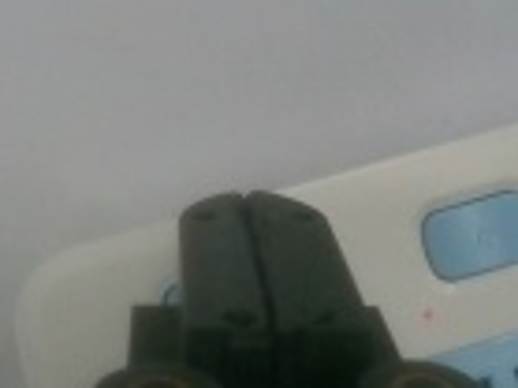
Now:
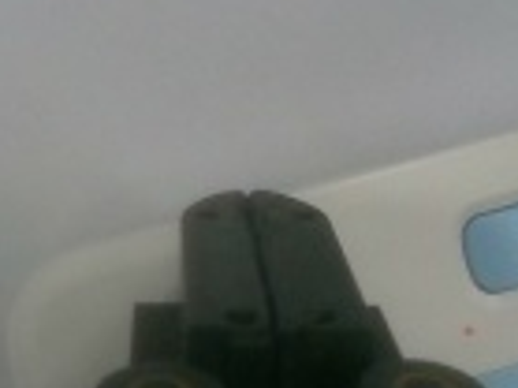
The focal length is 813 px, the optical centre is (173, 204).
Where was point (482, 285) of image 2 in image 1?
[440, 274]
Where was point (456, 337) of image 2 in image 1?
[417, 320]
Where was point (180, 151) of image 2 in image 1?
[173, 161]
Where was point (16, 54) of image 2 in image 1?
[26, 75]
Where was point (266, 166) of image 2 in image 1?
[251, 175]
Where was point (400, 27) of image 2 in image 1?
[372, 50]
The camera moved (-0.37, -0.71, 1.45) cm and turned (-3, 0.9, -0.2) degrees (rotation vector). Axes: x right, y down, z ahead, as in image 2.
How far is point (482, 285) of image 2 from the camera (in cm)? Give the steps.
Match in image 1: (440, 274)
Lens distortion: small
Corrected for the turn = (440, 274) rotated by (3, -0.9, 0.2) degrees = (425, 232)
Shift in x = 425 − 482 = -57 px
Pixels from centre = 425 − 173 = 252 px
Depth = (focal length × move right − pixels from centre × move ahead) / shift = (813 × (-0.37) − 252 × 1.45) / (-57) = (-300.81 − 365.4) / (-57) = -666.21 / (-57) = 11.7 cm
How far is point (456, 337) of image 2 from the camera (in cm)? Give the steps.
Match in image 1: (417, 320)
Lens distortion: small
Corrected for the turn = (417, 320) rotated by (3, -0.9, 0.2) degrees = (401, 277)
Shift in y = 277 − 337 = -60 px
Pixels from centre = 277 − 204 = 73 px
Depth = (focal length × move down − pixels from centre × move ahead) / shift = (813 × (-0.71) − 73 × 1.45) / (-60) = (-577.23 − 105.85) / (-60) = -683.08 / (-60) = 11.4 cm
